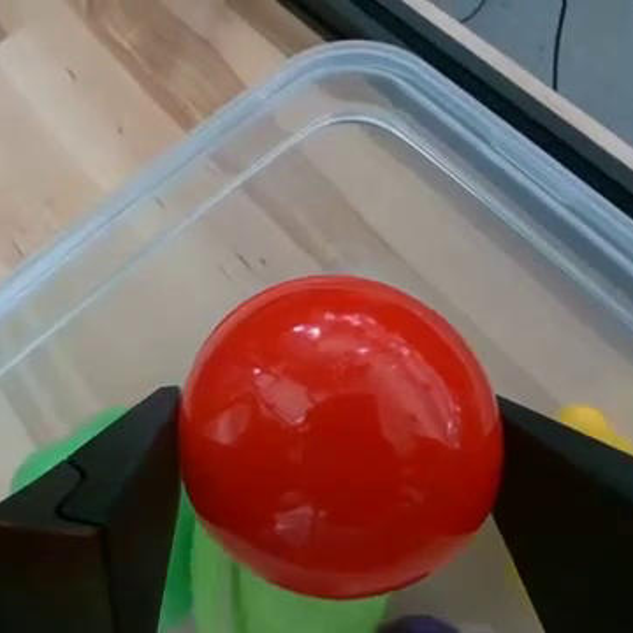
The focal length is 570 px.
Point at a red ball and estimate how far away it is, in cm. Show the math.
Position in the image: (336, 433)
Edge pixels: (223, 322), (452, 550)
Apparent span = sqrt((452 - 223)**2 + (550 - 322)**2) = 323 px
Actual span ~ 4.9 cm
Distance = focal length * actual span / apparent span = 570 * 4.9 / 323 = 8.6 cm
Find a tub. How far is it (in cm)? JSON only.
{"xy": [456, 130], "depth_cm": 13.9}
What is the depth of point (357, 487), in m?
0.079
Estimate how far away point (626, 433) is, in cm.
16.7
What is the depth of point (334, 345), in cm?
8.5
